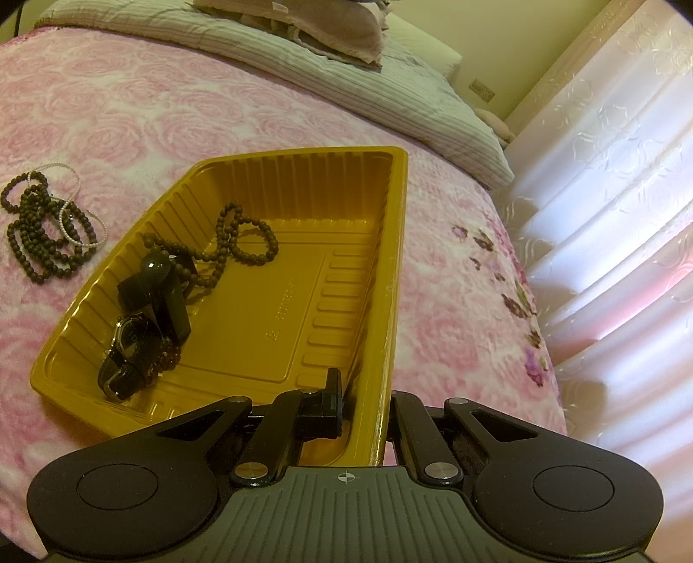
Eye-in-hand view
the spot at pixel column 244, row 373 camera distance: 0.193 meters
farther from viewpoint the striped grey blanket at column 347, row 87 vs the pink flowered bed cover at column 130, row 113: the striped grey blanket
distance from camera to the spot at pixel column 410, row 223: 0.486 meters
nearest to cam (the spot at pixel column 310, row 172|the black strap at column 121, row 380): the black strap at column 121, row 380
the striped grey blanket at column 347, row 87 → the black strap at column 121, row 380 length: 0.691 meters
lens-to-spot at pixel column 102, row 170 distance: 0.268 meters
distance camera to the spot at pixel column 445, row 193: 0.625 meters
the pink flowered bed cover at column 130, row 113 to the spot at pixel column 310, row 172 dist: 0.326 meters
